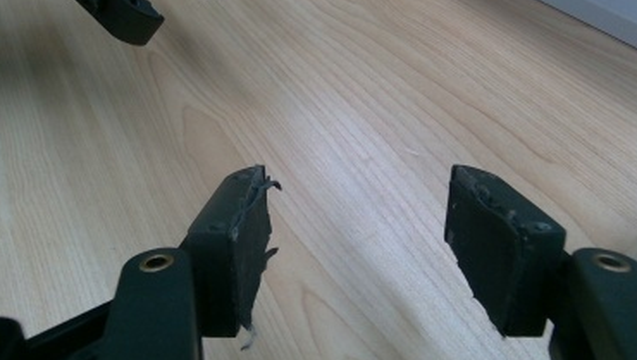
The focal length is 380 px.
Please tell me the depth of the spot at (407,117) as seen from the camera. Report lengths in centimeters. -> 19.6 centimeters
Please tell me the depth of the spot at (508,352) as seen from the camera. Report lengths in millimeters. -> 138 millimeters
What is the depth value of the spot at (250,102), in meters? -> 0.214 meters
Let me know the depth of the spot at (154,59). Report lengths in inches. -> 9.5 inches
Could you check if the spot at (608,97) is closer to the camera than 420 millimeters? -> yes
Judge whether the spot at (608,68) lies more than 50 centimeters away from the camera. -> no
